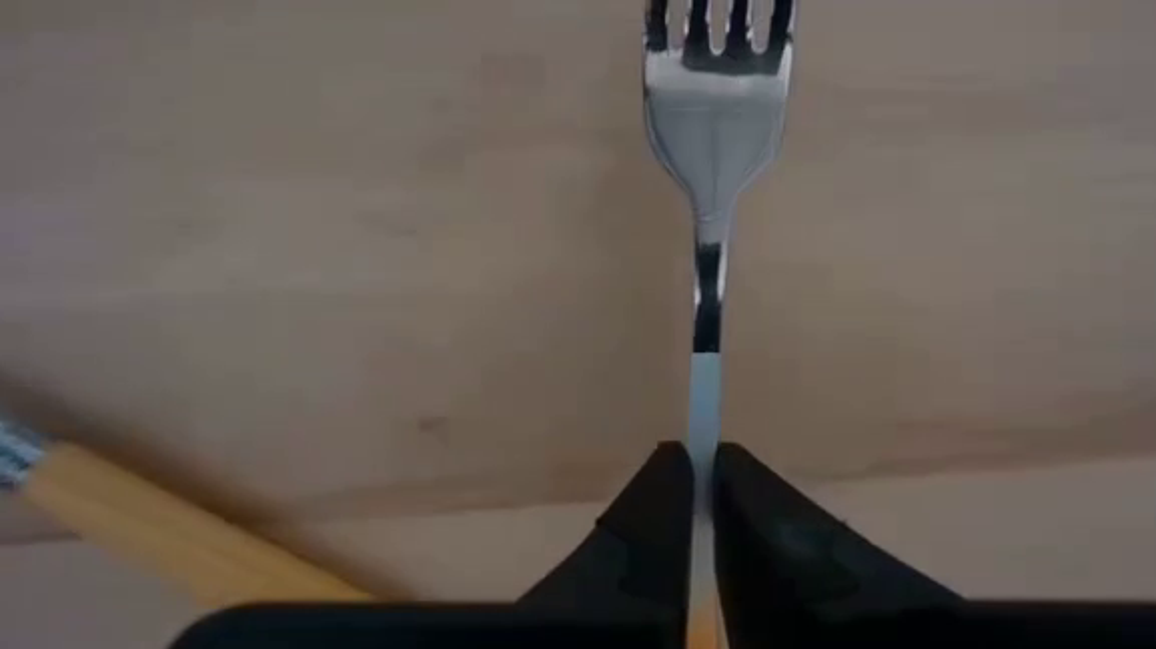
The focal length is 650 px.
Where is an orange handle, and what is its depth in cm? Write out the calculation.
Location: (141, 519)
Edge pixels: (177, 586), (213, 514)
Size in pixels = √((213 − 177)² + (586 − 514)²) = 80 px
True size ≈ 1.5 cm
Depth = focal length × true size / size in pixels = 650 × 1.5 / 80 = 12.2 cm
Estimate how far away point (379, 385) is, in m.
0.120
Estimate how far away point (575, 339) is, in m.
0.120
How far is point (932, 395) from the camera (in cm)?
12.5
